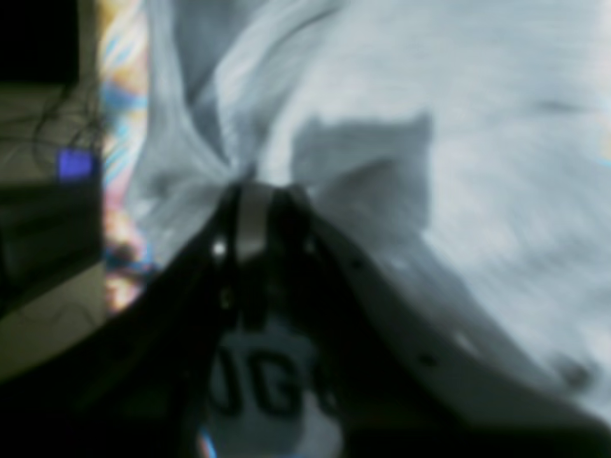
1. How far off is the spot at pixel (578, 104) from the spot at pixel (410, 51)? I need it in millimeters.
70
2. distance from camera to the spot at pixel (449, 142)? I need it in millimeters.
148
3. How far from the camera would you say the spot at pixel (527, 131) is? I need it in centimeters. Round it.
15
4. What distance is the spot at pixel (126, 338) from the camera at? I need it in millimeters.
57
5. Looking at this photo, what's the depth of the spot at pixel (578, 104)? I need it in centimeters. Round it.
15
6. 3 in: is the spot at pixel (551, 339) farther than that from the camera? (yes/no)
Yes
